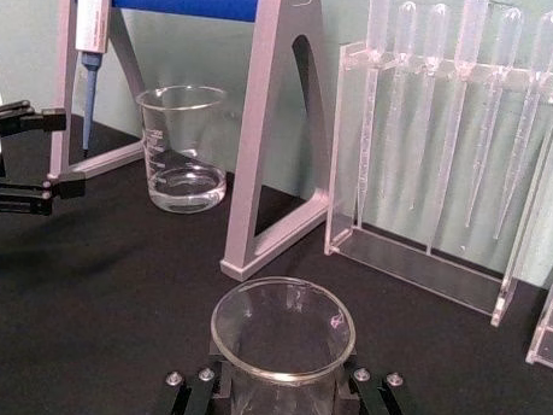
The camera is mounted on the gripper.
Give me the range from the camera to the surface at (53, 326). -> I'd say 35.4 cm.
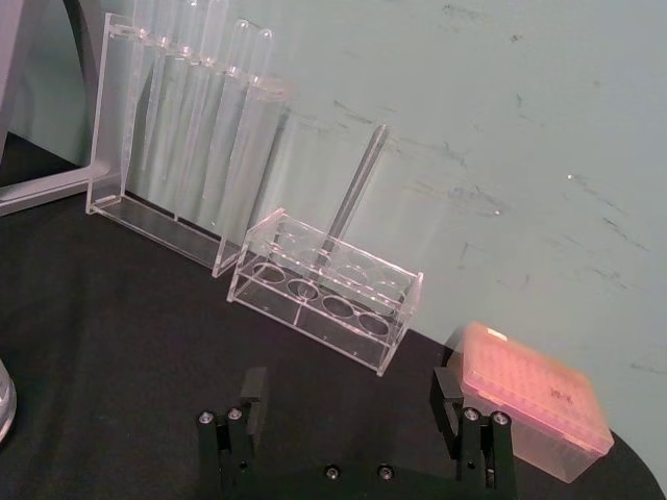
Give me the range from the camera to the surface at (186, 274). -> I'd say 38.1 cm.
